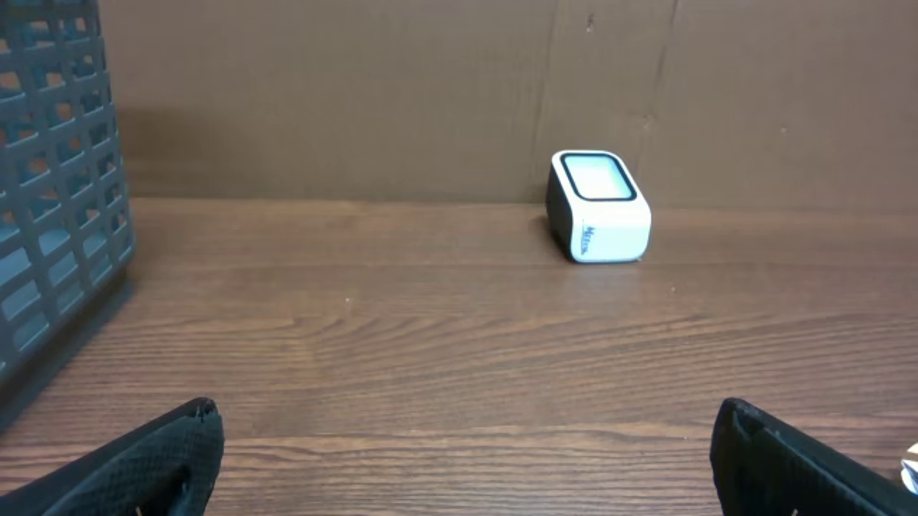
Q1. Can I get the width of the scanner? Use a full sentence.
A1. The breadth of the scanner is about 11.1 centimeters.

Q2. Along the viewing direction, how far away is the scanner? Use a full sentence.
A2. From the look of it, the scanner is 48.5 centimeters from the camera.

